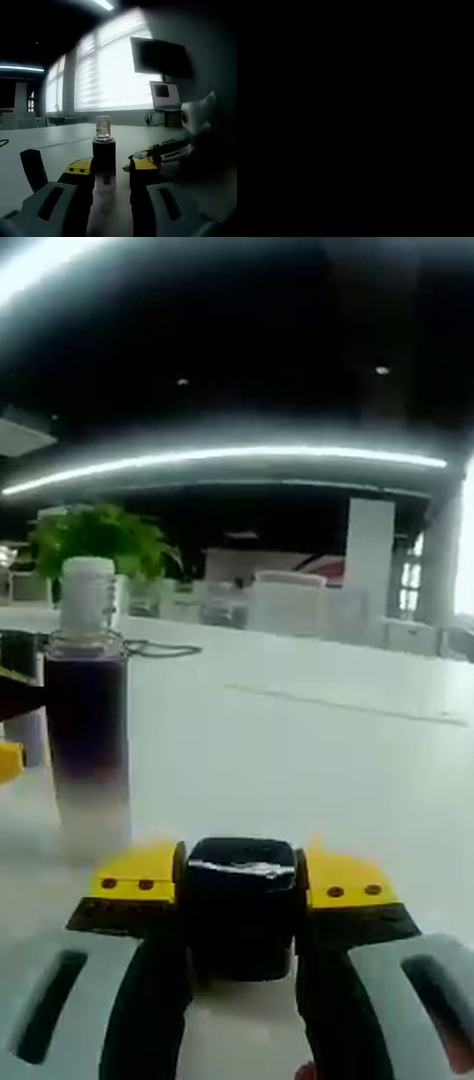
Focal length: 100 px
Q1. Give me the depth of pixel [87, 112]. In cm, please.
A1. Approximately 181 centimetres

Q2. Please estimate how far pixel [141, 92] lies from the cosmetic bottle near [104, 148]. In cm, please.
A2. Approximately 117 centimetres

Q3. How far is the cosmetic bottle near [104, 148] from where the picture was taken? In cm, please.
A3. Approximately 12 centimetres

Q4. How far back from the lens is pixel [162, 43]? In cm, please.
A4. Approximately 75 centimetres

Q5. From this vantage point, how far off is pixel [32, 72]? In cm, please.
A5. Approximately 261 centimetres

